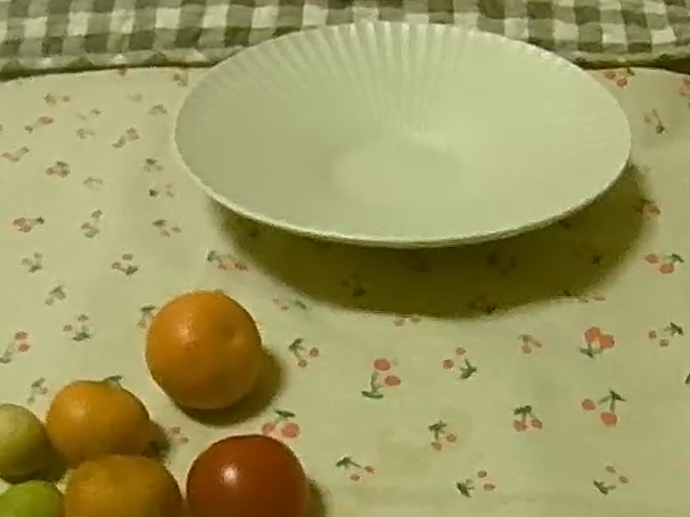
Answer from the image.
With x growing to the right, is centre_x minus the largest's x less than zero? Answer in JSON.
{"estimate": "no"}
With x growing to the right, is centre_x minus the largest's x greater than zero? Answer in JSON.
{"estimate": "yes"}
